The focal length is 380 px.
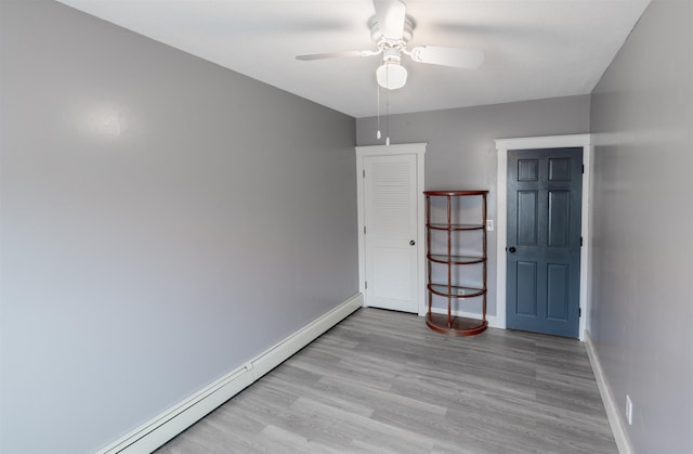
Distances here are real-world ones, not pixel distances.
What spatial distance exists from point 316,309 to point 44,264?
260 cm

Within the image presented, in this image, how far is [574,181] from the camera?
375 cm

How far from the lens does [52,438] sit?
74.6 inches

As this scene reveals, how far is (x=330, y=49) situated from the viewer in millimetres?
2455

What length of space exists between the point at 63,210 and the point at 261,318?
1.76 metres

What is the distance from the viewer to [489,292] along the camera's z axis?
4.29 metres

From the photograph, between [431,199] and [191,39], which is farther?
[431,199]

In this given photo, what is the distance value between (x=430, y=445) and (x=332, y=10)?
2.56 meters

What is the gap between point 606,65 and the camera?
9.20 feet

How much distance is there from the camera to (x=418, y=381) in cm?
313

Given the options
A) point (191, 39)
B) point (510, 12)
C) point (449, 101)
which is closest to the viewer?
point (510, 12)

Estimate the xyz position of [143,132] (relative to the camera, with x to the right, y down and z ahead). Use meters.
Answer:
(-1.21, -0.56, 2.27)

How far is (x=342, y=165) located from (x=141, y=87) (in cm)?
256

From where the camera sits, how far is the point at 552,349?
145 inches

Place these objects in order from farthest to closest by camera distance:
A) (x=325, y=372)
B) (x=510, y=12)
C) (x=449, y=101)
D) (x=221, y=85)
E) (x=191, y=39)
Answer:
(x=449, y=101) → (x=325, y=372) → (x=221, y=85) → (x=191, y=39) → (x=510, y=12)

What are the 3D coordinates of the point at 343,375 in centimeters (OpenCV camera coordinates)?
(-2, 127, 326)

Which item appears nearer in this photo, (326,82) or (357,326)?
(326,82)

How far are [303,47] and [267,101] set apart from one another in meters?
0.95

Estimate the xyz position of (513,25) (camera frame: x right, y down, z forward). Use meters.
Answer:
(0.93, -1.12, 2.11)

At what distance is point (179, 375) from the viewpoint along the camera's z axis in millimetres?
2555

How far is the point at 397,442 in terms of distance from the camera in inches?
94.6

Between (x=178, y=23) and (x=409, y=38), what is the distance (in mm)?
1281

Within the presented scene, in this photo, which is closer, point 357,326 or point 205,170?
point 205,170
